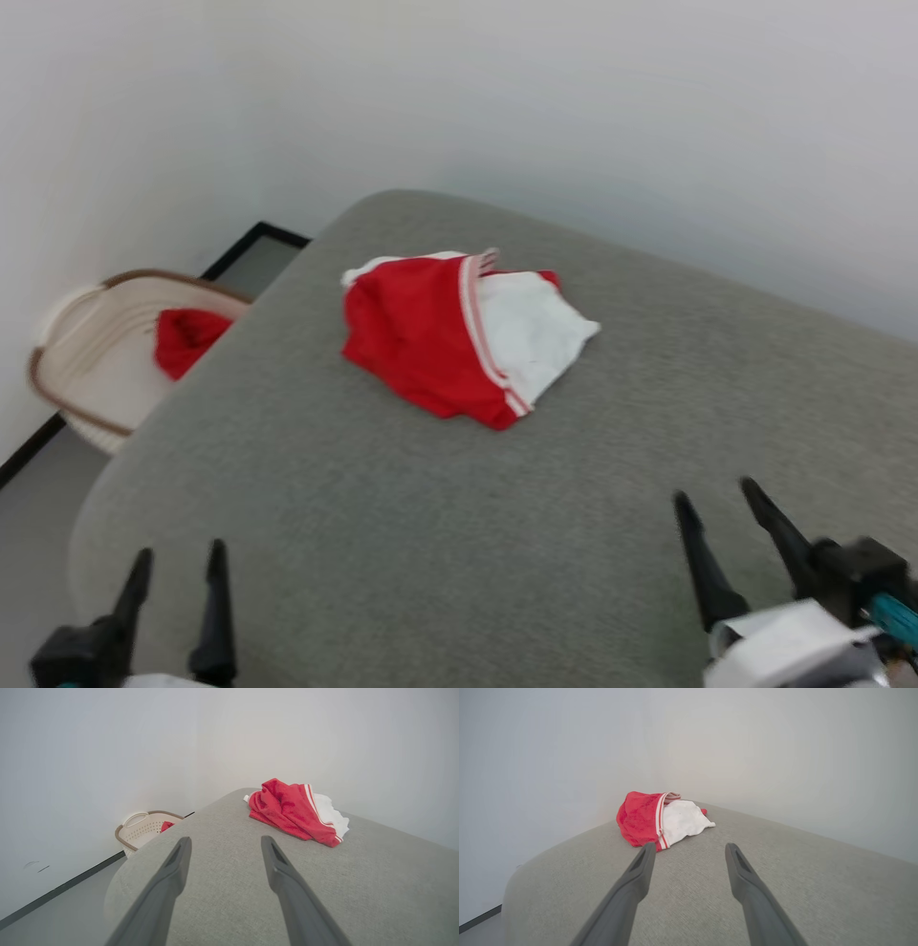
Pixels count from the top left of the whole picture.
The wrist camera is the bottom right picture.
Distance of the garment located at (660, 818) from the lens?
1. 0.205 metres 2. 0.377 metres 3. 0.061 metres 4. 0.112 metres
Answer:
2.
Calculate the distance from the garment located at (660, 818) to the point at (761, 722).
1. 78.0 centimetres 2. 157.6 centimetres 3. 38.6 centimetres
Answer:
3.
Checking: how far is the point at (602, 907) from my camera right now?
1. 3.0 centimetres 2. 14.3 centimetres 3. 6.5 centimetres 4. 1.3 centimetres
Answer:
3.
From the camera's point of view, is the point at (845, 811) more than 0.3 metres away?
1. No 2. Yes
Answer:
2.
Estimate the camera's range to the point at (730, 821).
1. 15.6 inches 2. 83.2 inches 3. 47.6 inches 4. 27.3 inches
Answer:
1.
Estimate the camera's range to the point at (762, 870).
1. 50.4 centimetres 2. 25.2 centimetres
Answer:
2.
